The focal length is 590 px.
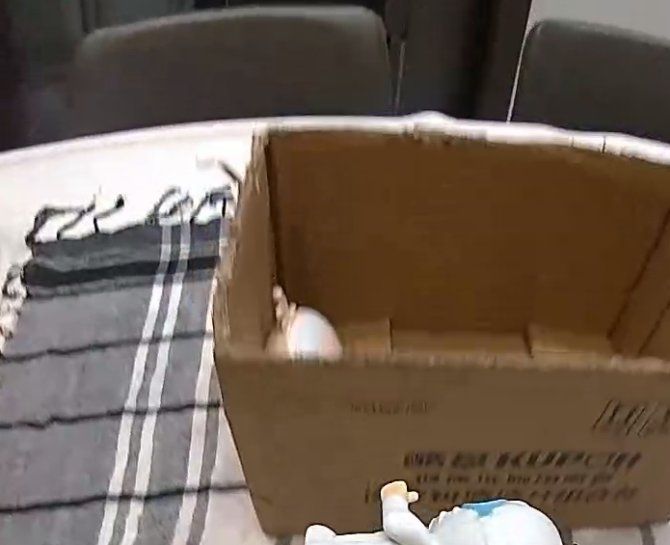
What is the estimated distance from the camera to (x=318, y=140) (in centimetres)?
29.4

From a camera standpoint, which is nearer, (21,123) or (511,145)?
(511,145)

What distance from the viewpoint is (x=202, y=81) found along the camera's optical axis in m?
0.64

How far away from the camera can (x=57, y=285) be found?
1.467 ft

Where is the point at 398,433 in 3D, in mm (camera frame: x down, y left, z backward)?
(59, -23, -212)

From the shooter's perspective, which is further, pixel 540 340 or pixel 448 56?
pixel 448 56

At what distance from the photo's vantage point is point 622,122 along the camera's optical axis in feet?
2.22

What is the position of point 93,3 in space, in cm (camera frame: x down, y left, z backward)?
(-75.2, 65.8, -139.2)

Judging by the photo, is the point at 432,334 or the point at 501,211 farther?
the point at 432,334

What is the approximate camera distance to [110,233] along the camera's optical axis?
0.49 m

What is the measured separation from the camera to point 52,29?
1.43 m

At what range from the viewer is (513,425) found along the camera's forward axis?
206 mm

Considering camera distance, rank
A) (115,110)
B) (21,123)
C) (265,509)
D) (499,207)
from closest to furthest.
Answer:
1. (265,509)
2. (499,207)
3. (115,110)
4. (21,123)

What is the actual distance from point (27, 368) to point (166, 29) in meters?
0.42

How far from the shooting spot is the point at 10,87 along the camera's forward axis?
1526mm

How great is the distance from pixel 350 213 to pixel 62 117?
159.6 centimetres

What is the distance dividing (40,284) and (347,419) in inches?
13.79

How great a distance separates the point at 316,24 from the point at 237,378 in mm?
529

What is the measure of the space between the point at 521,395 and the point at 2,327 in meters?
0.40

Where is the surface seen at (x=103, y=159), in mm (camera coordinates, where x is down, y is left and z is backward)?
(-131, 249, -601)

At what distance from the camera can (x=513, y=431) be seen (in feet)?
0.68

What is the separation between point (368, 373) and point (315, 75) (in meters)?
0.52

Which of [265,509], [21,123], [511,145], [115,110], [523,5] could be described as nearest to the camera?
[265,509]
